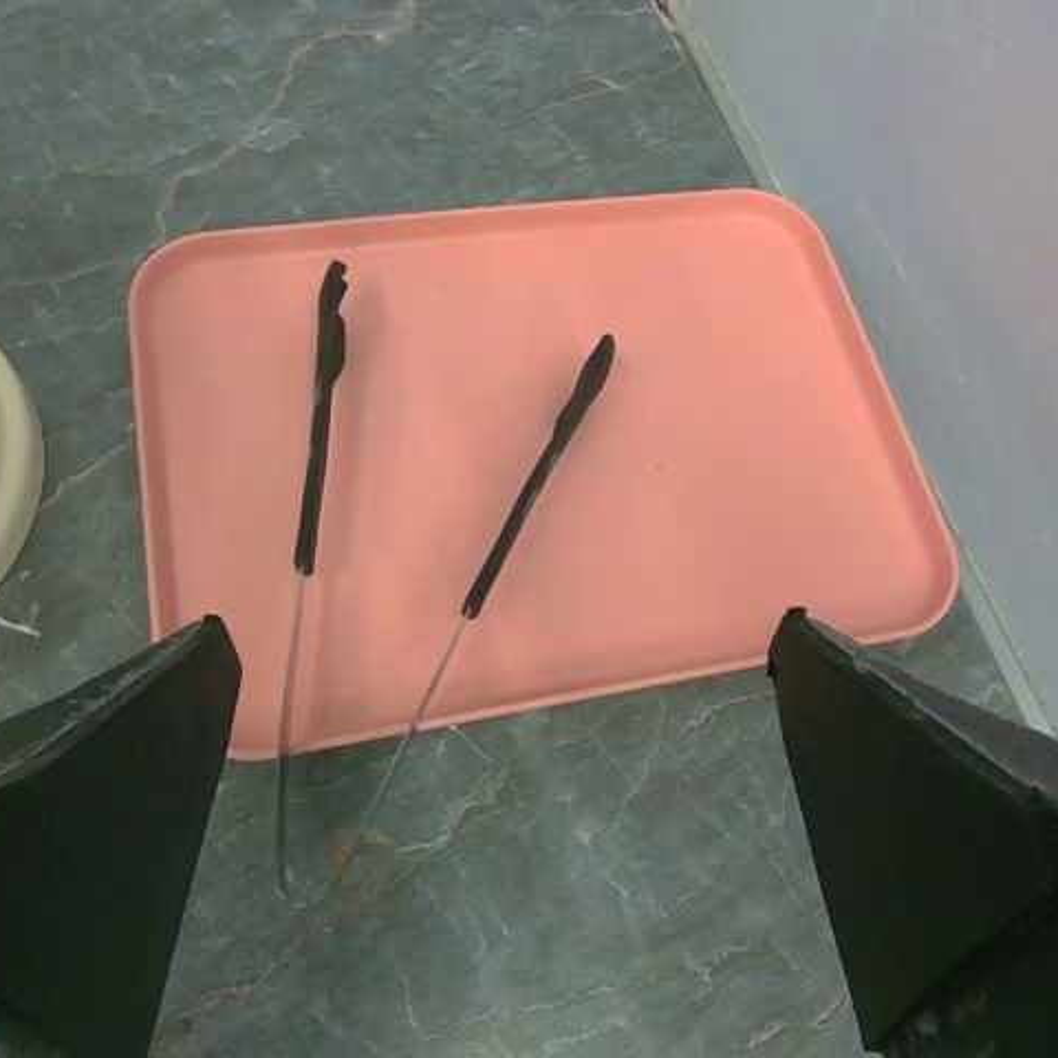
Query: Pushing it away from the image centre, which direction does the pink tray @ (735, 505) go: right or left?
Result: Right.
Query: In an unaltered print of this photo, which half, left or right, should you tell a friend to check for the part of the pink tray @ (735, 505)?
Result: Right.
